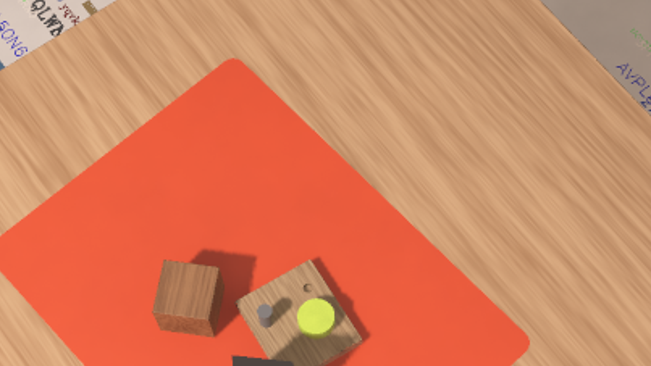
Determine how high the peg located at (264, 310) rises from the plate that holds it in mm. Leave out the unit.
22
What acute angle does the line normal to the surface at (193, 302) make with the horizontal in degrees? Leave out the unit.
90
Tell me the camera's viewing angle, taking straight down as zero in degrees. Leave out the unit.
26
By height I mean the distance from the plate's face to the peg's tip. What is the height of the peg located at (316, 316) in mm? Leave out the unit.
13
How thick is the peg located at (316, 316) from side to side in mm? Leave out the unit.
28
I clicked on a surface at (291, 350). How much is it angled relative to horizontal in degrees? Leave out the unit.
0
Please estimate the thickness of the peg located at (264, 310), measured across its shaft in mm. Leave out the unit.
11
